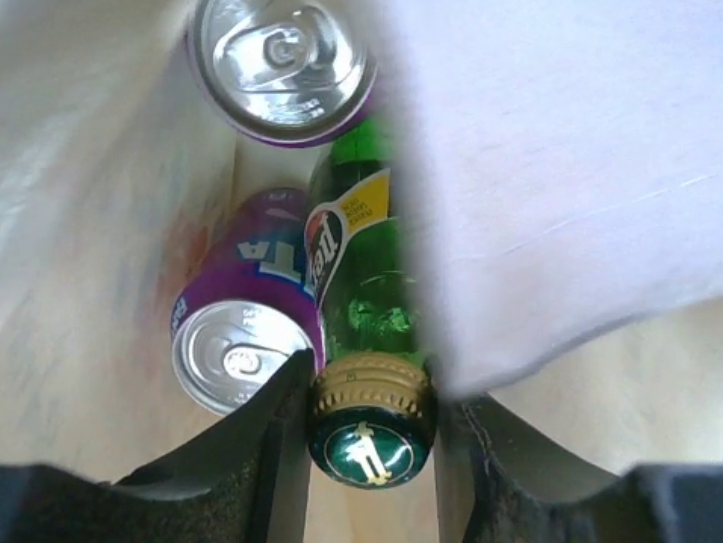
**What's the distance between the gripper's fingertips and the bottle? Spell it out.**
thirty-three millimetres

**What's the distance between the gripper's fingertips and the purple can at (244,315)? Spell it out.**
seventy-six millimetres

